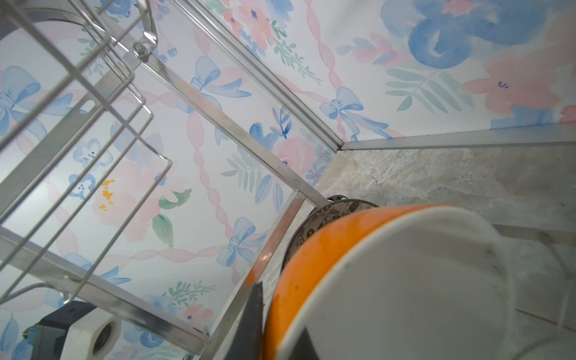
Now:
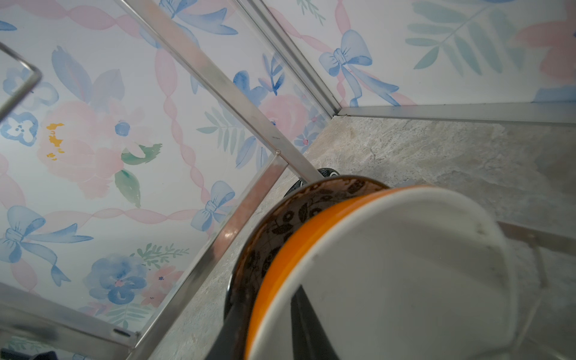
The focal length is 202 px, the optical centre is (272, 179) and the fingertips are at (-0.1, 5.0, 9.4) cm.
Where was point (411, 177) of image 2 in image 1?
[407, 195]
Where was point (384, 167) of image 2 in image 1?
[385, 190]
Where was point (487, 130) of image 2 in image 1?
[459, 153]
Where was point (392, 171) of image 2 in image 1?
[392, 192]
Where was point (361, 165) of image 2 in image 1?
[366, 190]
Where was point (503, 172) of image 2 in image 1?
[474, 184]
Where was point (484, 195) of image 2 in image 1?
[463, 203]
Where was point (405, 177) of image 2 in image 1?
[403, 196]
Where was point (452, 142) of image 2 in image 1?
[435, 165]
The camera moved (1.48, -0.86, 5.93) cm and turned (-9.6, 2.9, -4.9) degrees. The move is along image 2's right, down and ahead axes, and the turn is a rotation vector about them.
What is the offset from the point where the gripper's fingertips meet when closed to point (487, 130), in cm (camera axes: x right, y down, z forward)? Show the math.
In image 1: (459, 153)
Lens distortion: small
Without the rotation = (459, 153) rotated by (9.6, -2.9, 4.9) degrees = (449, 135)
Disparity in x = 449 − 487 = -38 px
Pixels from centre = 449 − 272 = 177 px
Depth = (focal length × move right − pixels from centre × move ahead) ÷ disparity = (202 × 1.48 − 177 × 5.93) ÷ (-38) = (298.96 − 1049.61) ÷ (-38) = -750.65 ÷ (-38) = 19.8 cm
Right of the camera ≈ 21.1 cm
Down from the camera ≈ -4.6 cm
Offset = (right, down, depth) − fingertips = (21.1, -4.6, 19.8) − (-0.1, 5.0, 9.4) = (21.2, -9.6, 10.4) cm
Would the fingertips close on that exact spot? no
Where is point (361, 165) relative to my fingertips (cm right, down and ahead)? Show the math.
In image 1: (366, 190)
Lens distortion: small
Without the rotation = (366, 190) rotated by (9.6, -2.9, 4.9) degrees = (354, 164)
Disparity in x = 354 − 361 = -7 px, too small to triangulate
Depth by eye ≈ 30.0 cm
Right of the camera = (x − centre x) × depth ÷ focal length = (361 − 272) × 30.0 ÷ 202 = 13.2 cm
Down from the camera = (y − centre y) × depth ÷ focal length = (165 − 179) × 30.0 ÷ 202 = -2.1 cm
Offset = (right, down, depth) − fingertips = (13.2, -2.1, 30.0) − (-0.1, 5.0, 9.4) = (13.3, -7.1, 20.6) cm
Would the fingertips close on that exact spot? no
